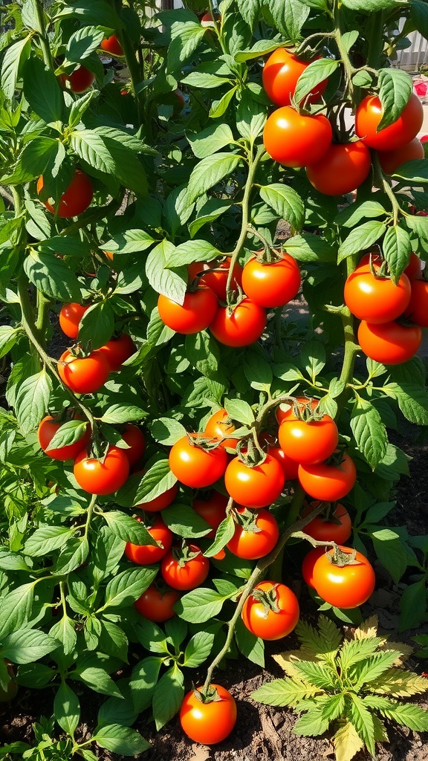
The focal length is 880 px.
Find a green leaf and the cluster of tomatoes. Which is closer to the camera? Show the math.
Green leaf: pixel (368, 432), depth ≈ 96.9 cm
Cluster of tomatoes: pixel (317, 132), depth ≈ 84.7 cm
Comparison: 84.7 < 96.9
Answer: cluster of tomatoes
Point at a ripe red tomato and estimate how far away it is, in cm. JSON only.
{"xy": [296, 137], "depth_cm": 84.8}
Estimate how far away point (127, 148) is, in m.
0.918
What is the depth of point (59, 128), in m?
0.897
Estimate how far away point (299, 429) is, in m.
0.941
